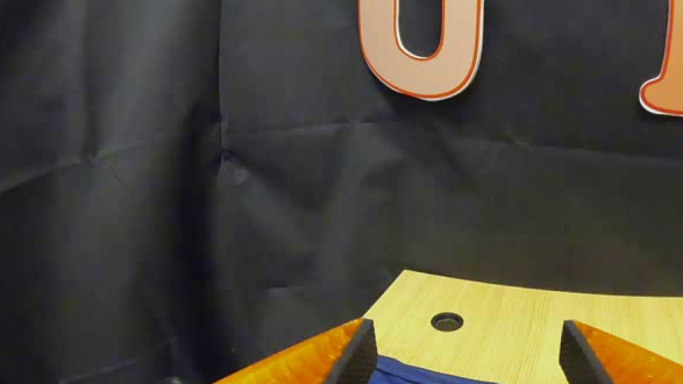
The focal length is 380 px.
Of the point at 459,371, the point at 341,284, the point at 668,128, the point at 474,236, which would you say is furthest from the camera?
the point at 341,284

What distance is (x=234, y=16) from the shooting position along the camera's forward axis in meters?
0.63

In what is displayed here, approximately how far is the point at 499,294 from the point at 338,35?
2.064 feet

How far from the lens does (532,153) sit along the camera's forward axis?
1.613 ft

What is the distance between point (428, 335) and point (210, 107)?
23.93 inches

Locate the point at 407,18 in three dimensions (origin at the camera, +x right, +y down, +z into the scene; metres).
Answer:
(0.088, -0.316, 0.534)

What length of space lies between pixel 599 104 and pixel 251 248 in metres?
0.74

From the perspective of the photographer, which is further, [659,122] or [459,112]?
[459,112]

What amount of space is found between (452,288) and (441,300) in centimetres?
5.0

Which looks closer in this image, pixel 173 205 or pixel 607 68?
pixel 607 68

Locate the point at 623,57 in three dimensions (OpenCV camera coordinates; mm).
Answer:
(350, -202, 348)

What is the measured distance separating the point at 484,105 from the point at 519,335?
0.43m

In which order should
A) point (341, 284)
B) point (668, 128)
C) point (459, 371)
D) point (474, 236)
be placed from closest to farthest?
point (668, 128)
point (459, 371)
point (474, 236)
point (341, 284)

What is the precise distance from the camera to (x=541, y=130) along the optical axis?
1.534 feet

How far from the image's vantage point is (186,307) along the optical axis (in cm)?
72.0

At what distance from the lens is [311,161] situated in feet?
2.40

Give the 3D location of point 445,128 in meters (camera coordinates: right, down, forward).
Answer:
(0.161, -0.115, 0.565)

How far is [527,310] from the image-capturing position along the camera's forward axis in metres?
0.57

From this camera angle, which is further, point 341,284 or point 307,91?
point 341,284

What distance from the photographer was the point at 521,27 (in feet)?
1.36

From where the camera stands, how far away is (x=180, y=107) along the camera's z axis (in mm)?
633

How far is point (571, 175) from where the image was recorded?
0.47m

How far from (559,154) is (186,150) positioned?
25.42 inches
